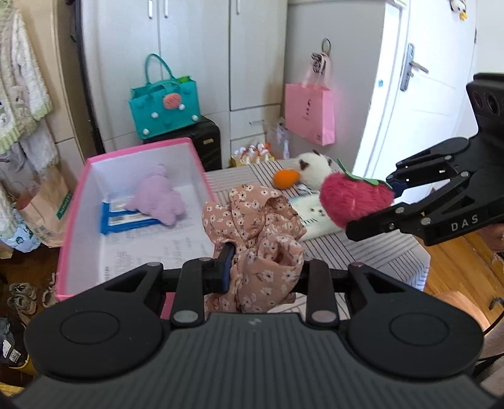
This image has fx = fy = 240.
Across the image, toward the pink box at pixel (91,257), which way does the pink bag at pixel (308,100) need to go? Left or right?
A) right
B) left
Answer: B
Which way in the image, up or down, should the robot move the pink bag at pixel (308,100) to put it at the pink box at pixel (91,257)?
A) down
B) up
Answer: A
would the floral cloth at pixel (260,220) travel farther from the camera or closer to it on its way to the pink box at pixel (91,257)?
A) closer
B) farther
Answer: B
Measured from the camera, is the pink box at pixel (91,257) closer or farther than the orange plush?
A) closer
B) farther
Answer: A
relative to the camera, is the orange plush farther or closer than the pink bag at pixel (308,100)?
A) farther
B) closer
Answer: B
